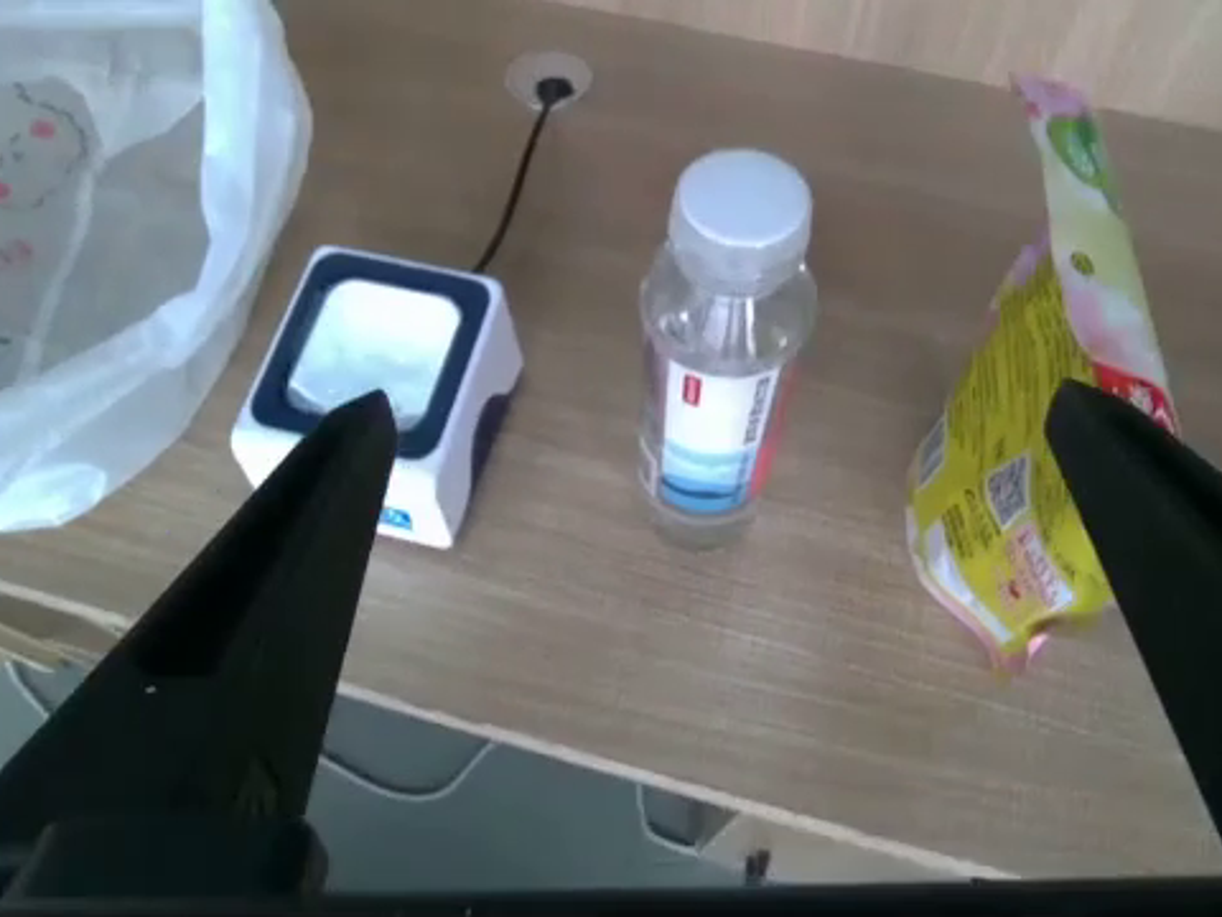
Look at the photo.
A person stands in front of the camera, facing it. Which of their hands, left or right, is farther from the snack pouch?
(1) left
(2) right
2
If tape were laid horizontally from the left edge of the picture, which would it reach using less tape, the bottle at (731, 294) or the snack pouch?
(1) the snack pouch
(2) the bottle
2
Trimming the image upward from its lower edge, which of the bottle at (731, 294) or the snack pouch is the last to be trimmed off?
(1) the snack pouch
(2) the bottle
2
